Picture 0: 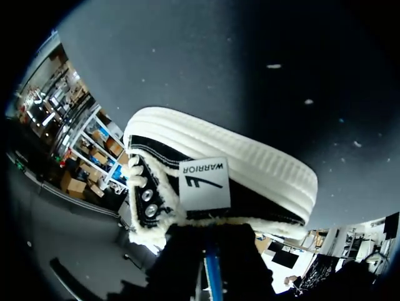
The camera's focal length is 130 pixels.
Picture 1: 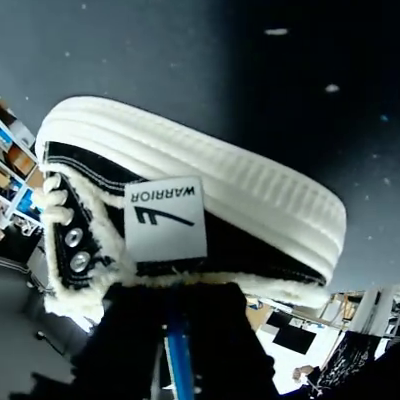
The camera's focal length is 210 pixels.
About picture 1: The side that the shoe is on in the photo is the right.
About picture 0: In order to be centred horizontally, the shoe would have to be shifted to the left.
